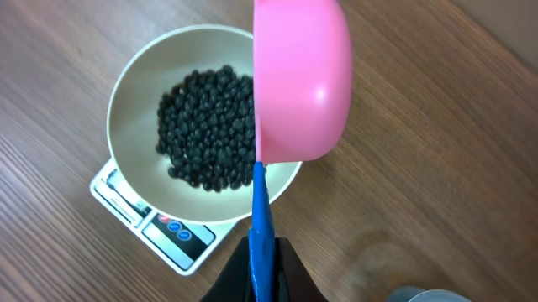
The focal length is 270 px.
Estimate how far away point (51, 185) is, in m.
0.320
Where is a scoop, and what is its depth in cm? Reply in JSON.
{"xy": [303, 68], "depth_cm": 10.3}
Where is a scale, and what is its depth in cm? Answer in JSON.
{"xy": [183, 242], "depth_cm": 29.9}
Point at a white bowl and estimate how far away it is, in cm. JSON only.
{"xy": [200, 47], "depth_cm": 25.6}
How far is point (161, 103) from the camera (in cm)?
27.7
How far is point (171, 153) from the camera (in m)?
0.280
